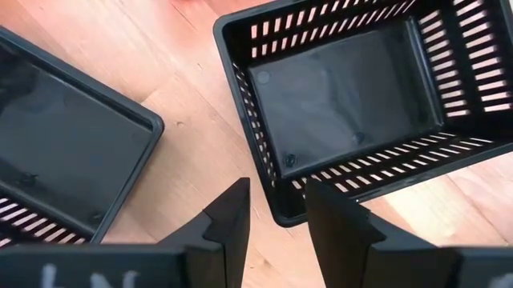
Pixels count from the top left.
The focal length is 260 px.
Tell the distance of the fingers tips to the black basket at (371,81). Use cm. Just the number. 12
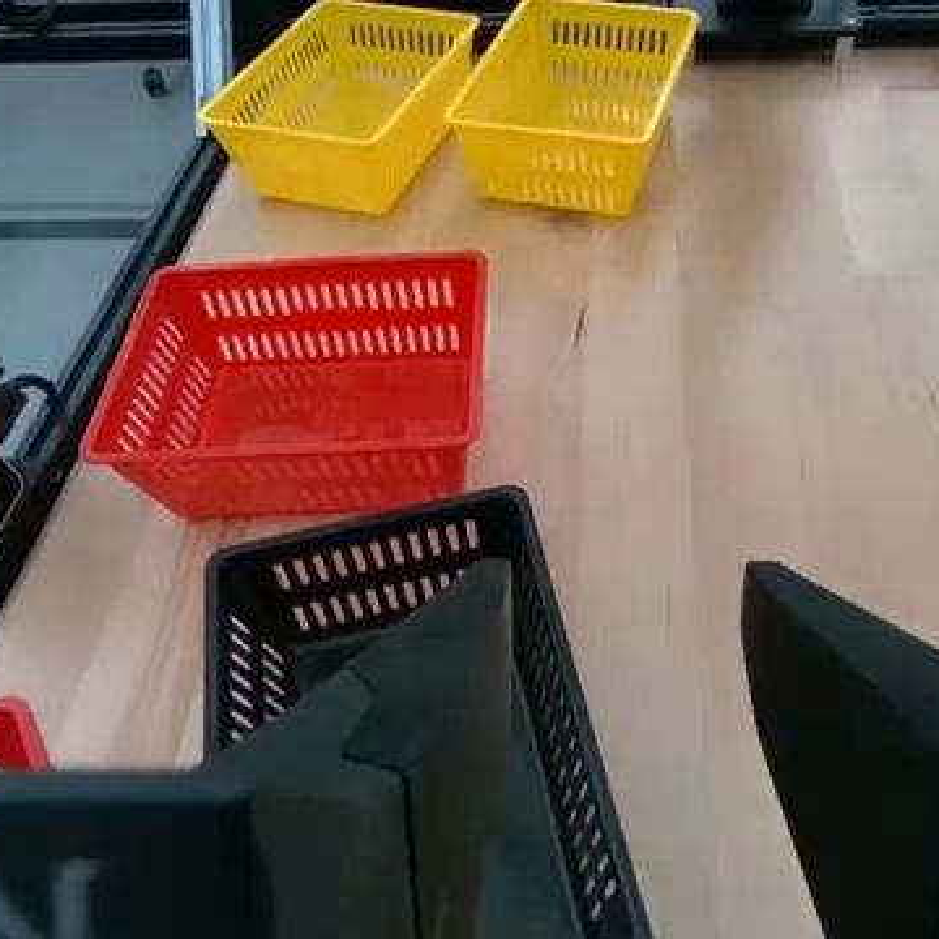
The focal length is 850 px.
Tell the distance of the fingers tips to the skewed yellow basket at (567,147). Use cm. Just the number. 40
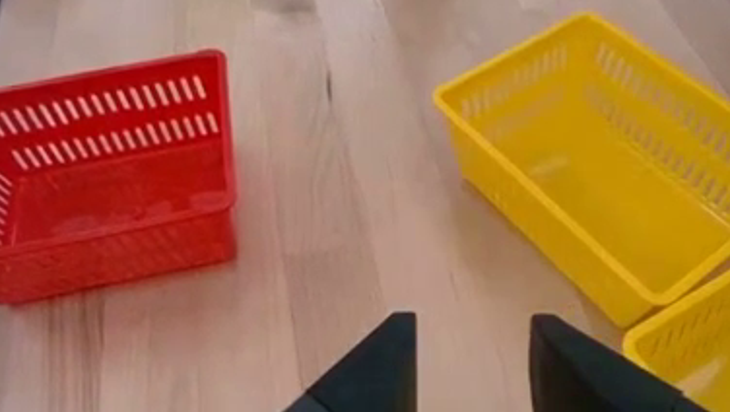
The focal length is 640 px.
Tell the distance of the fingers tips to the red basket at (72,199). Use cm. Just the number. 33
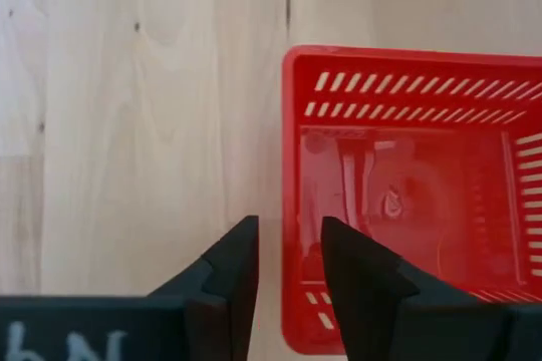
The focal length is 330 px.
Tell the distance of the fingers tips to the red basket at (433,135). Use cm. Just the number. 12
